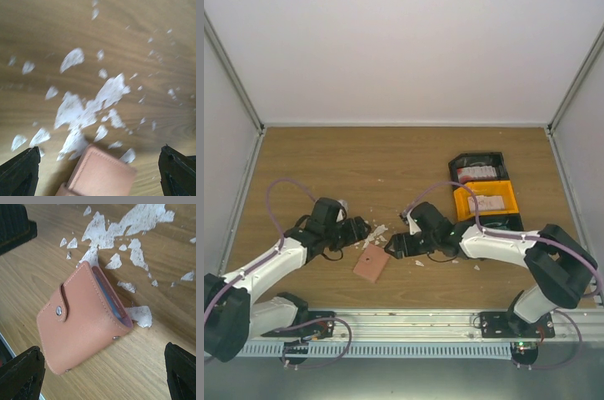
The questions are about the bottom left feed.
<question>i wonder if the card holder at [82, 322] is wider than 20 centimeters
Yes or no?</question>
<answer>No.</answer>
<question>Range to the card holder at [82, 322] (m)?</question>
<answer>The depth is 0.152 meters.</answer>
